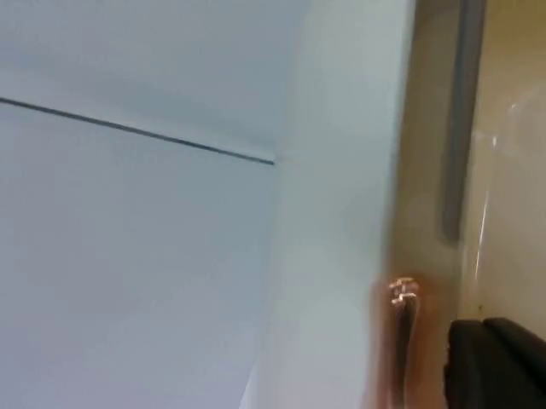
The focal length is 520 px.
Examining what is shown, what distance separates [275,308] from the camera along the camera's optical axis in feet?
1.785

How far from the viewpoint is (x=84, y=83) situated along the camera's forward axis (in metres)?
0.354

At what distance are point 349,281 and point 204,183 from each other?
161 mm

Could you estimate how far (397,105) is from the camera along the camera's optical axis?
46.8 cm

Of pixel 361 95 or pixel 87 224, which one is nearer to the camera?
pixel 87 224

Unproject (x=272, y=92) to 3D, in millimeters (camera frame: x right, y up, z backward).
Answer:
(-3, 104, -449)

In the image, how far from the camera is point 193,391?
1.688 ft

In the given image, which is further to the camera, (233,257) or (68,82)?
(233,257)

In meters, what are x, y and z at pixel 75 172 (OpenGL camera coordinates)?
(-0.141, 0.029, -0.370)

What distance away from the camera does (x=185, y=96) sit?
0.402 m

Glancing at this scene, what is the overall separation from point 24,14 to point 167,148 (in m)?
0.132

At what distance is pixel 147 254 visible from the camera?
429 millimetres

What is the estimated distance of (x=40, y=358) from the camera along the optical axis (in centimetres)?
40.1

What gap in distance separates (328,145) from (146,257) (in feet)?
0.671

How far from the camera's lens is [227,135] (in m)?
0.436

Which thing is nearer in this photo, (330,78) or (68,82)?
(68,82)

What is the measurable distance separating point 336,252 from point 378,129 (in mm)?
122

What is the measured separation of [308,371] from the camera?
19.86 inches

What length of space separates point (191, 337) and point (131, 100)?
0.228 m

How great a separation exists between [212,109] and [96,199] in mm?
114

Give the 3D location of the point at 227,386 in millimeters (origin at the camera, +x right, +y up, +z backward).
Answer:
(-51, -178, -542)
